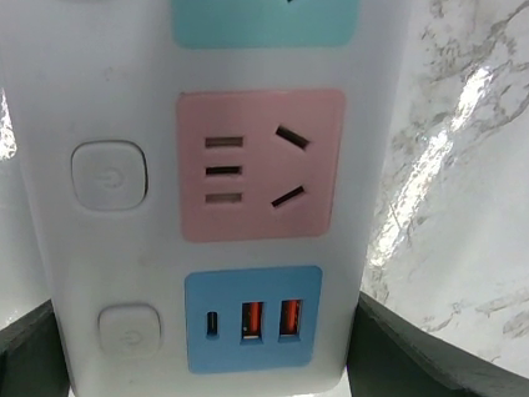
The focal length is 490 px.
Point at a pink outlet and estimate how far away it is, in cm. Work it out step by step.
Position in the image: (257, 149)
Endpoints: (179, 168), (336, 163)
Apparent size = sqrt((336 - 179)^2 + (168 - 163)^2) = 157 px
Actual size: about 3.2 cm
Depth = focal length * actual size / apparent size = 490 * 3.2 / 157 = 10.0 cm
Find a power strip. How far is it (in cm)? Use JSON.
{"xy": [202, 86], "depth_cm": 9.0}
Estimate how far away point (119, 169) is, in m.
0.10
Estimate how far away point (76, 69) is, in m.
0.09
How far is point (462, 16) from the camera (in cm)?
12.3
